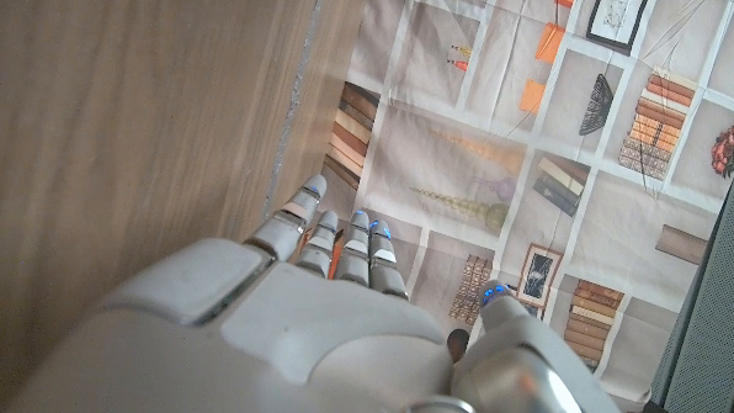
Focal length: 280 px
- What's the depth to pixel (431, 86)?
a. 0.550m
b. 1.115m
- a.
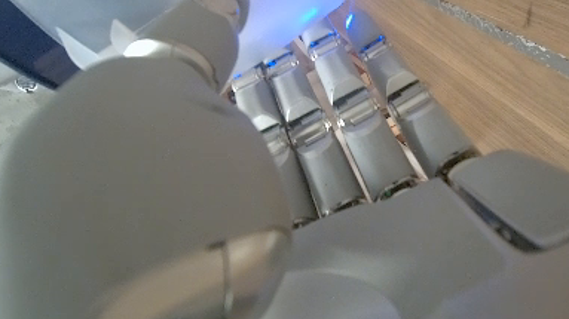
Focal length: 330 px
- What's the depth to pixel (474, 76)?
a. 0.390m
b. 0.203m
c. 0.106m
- a.
